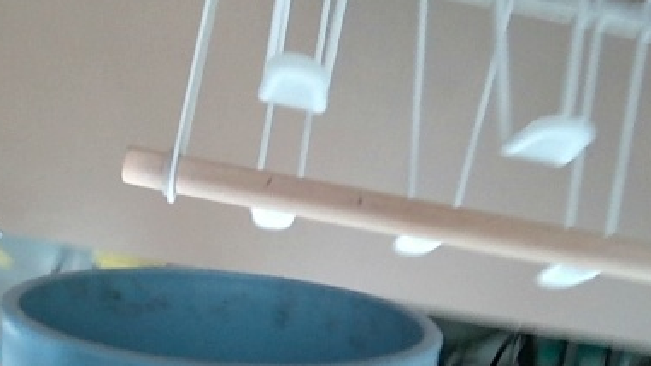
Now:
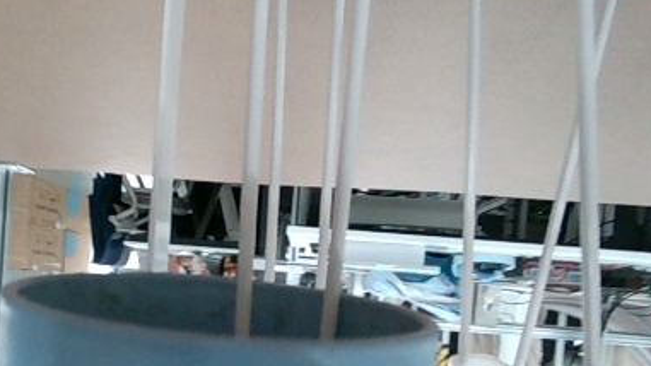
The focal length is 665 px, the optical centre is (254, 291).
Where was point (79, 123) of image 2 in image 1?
[69, 163]
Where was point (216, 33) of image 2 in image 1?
[220, 47]
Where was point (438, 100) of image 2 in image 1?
[384, 154]
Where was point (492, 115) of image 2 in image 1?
[426, 180]
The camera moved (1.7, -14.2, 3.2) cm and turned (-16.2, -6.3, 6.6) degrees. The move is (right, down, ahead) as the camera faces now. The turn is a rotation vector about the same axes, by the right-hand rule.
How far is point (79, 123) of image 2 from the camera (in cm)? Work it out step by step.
Same point in image 1: (69, 163)
Lens distortion: small
Corrected for the turn = (69, 163) rotated by (16.2, 6.3, -6.6) degrees = (107, -22)
Shift in y = -22 - 123 = -145 px
Pixels from centre = -22 - 291 = -313 px
Depth = (focal length × move down - pixels from centre × move ahead) / shift = (665 × (-14.2) - (-313) × 3.2) / (-145) = (-9443 - (-1001.6)) / (-145) = -8441.4 / (-145) = 58.2 cm
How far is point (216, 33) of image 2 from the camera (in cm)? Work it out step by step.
Same point in image 1: (220, 47)
Lens distortion: small
Corrected for the turn = (220, 47) rotated by (16.2, 6.3, -6.6) degrees = (250, -195)
Shift in y = -195 - 33 = -228 px
Pixels from centre = -195 - 291 = -486 px
Depth = (focal length × move down - pixels from centre × move ahead) / shift = (665 × (-14.2) - (-486) × 3.2) / (-228) = (-9443 - (-1555.2)) / (-228) = -7887.8 / (-228) = 34.6 cm
